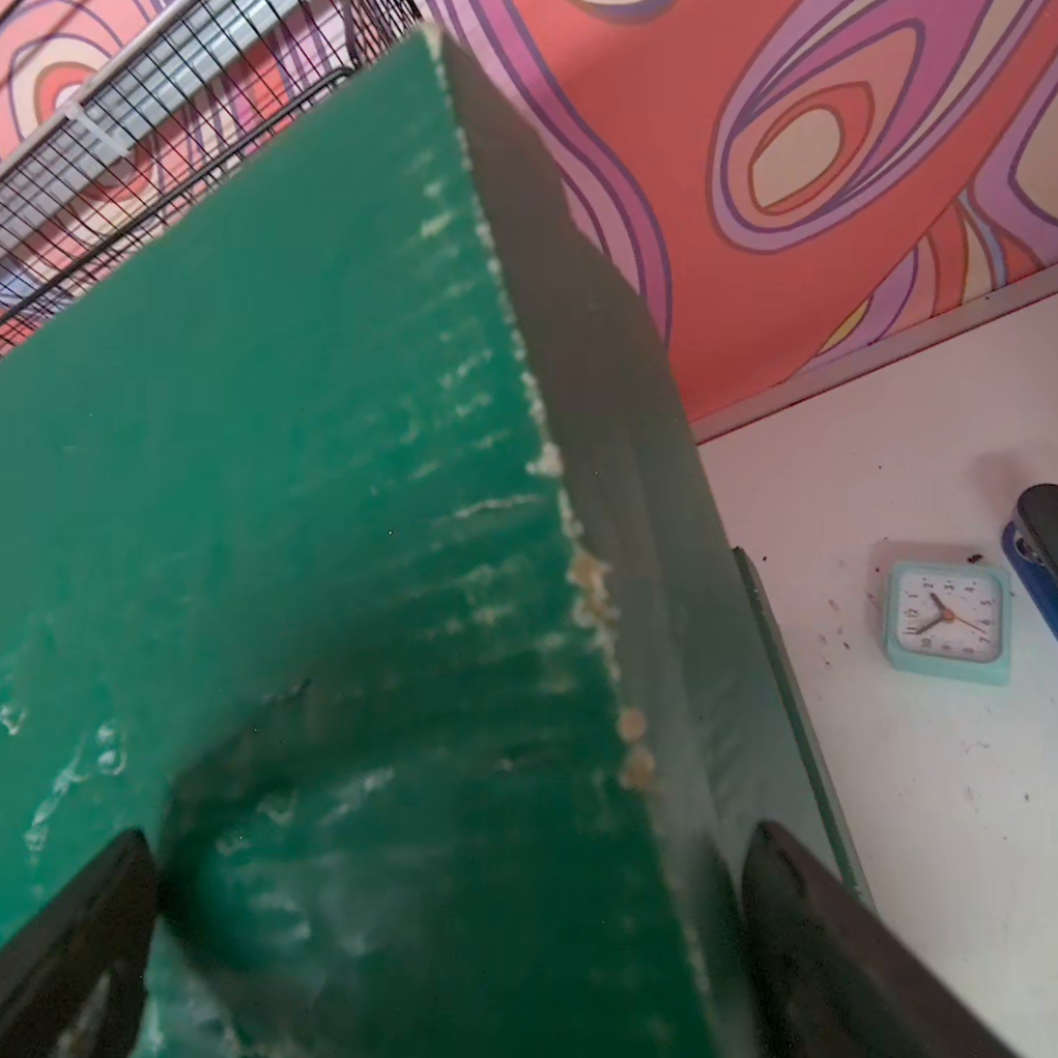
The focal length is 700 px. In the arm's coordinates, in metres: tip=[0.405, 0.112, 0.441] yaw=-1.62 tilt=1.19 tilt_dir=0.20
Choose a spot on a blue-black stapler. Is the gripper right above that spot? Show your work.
Blue-black stapler: pixel (1057, 550)
Spot straight below the gripper: (458, 867)
Offset right in the picture ≈ 0.164 m
Offset up in the picture ≈ 0.185 m
Picture right, in the arm's axes = (cos(yaw), sin(yaw)) = (cos(-1.62), sin(-1.62)) = (-0.049, -0.999)
Picture up, in the arm's axes = (-sin(yaw), cos(yaw)) = (0.999, -0.049)
Move = offset right × picture right + offset up × picture up = 0.164 × (-0.049, -0.999) + 0.185 × (0.999, -0.049) = (0.177, -0.173) m
New position = tip + move = (0.405, 0.112) + (0.177, -0.173) = (0.582, -0.061) m
Distance to move = √(0.177² + (-0.173)²) = 0.248 m
Lined up (within 0.02 m)? 0.248 ≥ 0.02, so no
